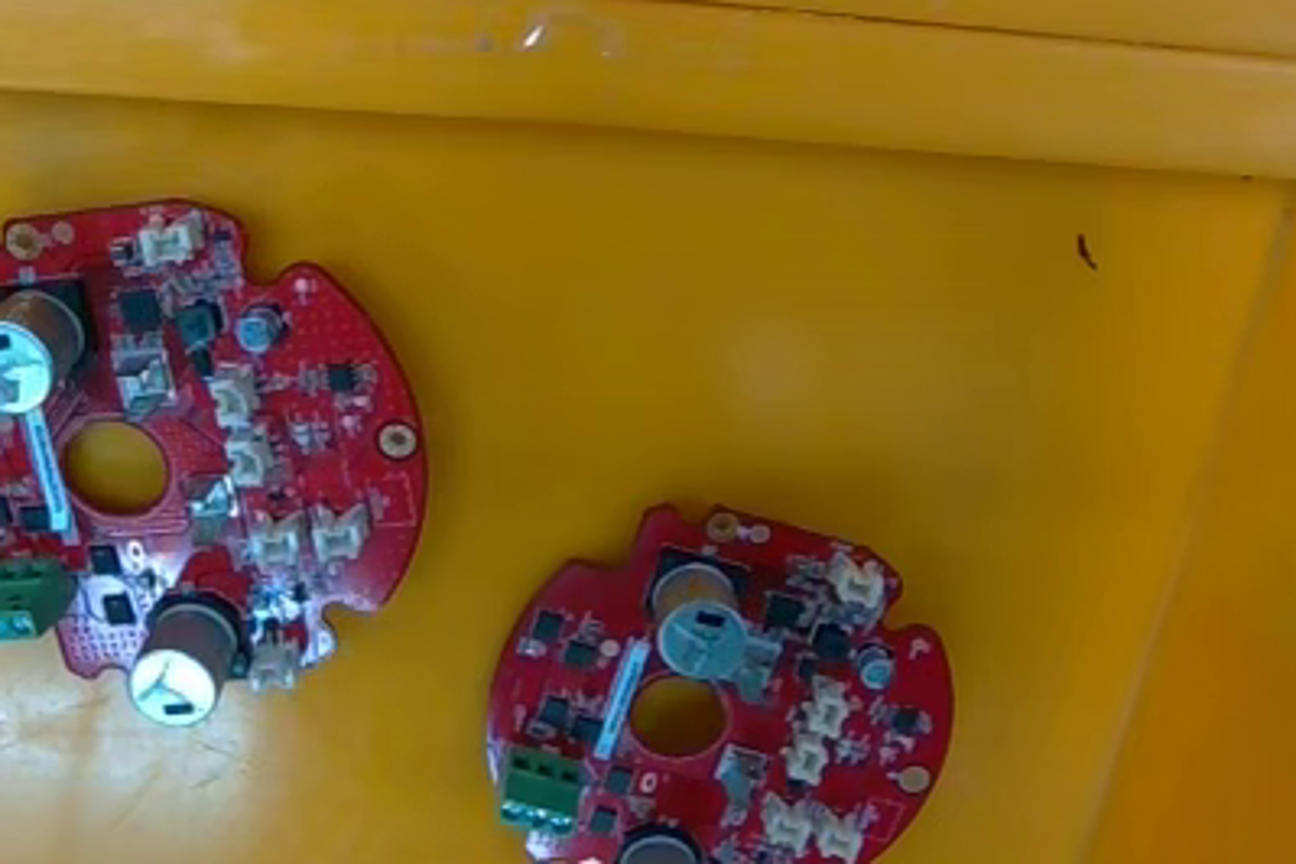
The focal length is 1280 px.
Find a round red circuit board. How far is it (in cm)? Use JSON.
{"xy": [826, 735], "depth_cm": 24.9}
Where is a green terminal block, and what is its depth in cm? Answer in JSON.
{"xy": [8, 599], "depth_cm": 22.0}
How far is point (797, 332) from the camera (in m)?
0.236
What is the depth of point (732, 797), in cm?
25.8
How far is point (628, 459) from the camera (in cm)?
24.1
